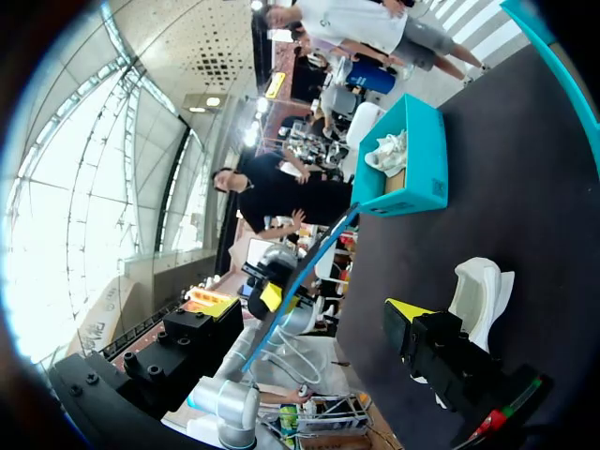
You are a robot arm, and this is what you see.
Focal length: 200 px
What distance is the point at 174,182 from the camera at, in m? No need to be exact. 4.64 m
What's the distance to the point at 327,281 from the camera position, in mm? 2478 mm
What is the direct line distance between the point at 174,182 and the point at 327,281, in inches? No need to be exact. 205 in
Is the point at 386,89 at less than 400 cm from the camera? yes
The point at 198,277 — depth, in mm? 6088 mm
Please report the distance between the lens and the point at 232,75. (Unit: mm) 4156 mm
